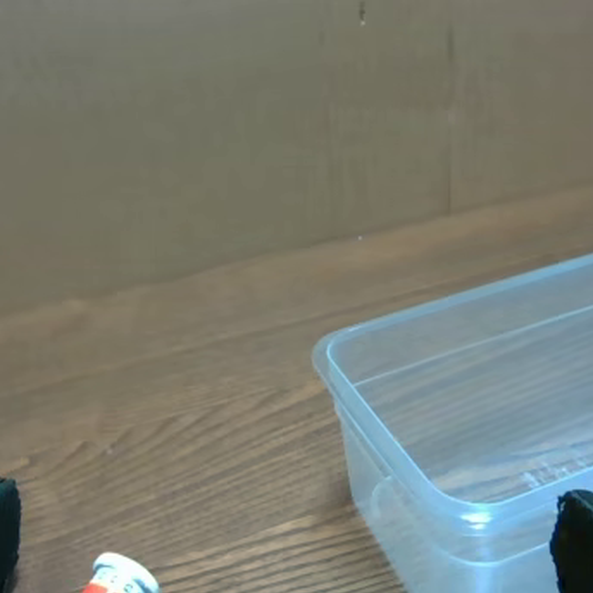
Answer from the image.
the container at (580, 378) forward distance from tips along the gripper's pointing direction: 23.2 centimeters.
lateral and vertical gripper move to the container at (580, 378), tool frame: Right: 18.8 centimeters and down: 12.3 centimeters.
